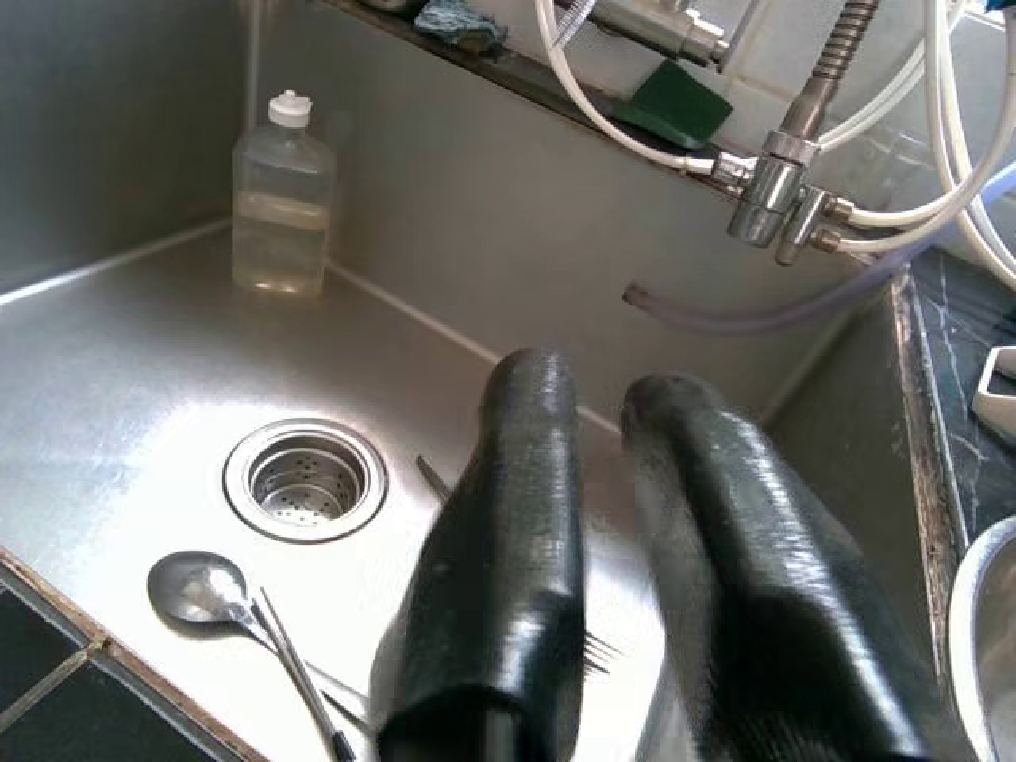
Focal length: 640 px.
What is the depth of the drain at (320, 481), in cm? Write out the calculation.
True size ≈ 10.8 cm
Edges: (224, 481), (386, 481)
Apparent size = 386 − 224 = 162 px
Distance = focal length × true size / apparent size = 640 × 10.8 / 162 = 42.7 cm
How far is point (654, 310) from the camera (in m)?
0.491
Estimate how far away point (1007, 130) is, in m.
0.300
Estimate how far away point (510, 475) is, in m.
0.067
